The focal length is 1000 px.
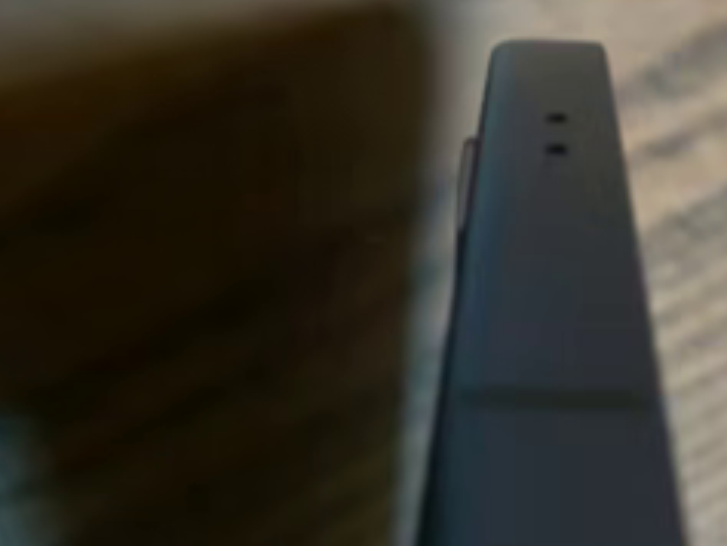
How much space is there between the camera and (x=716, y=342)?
0.406 ft

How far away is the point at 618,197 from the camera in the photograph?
6.9 cm

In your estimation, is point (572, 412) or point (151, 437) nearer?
point (572, 412)

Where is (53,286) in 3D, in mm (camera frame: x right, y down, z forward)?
(-23, 1, 80)

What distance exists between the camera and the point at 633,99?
96mm

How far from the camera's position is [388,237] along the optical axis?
0.300 feet

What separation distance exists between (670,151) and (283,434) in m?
0.049

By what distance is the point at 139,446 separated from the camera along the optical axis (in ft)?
0.300

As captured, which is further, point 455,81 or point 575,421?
point 455,81

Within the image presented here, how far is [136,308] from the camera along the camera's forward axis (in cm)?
8.4

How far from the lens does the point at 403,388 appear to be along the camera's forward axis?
0.103 m

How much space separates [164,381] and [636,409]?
0.153 feet

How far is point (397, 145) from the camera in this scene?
3.41 inches

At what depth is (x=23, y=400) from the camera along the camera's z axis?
0.084 m

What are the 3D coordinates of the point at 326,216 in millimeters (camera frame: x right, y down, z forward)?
(-3, -5, 87)

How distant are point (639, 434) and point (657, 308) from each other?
0.064 meters

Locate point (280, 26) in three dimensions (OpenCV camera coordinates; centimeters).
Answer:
(-0.6, -1.8, 7.7)

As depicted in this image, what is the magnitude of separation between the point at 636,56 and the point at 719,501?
82mm

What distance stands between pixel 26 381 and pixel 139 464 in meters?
0.015

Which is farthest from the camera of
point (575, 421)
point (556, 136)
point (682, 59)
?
point (682, 59)

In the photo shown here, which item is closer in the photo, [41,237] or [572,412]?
[572,412]

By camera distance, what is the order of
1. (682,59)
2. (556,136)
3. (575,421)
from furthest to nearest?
(682,59), (556,136), (575,421)

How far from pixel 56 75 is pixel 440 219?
3.6 centimetres
